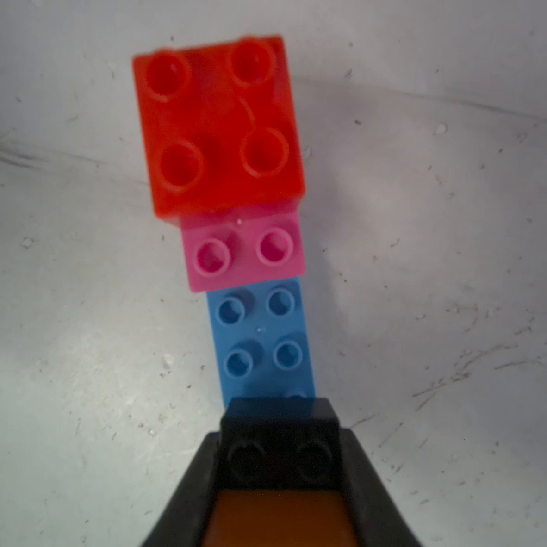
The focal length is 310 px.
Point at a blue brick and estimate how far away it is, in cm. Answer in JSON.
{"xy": [260, 332], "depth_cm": 10.0}
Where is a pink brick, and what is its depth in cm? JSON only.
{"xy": [246, 255], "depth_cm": 9.0}
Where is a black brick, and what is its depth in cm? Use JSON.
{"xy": [280, 423], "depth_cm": 8.0}
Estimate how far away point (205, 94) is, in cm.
7.4
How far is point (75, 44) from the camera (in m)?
0.122
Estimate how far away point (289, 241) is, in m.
0.087
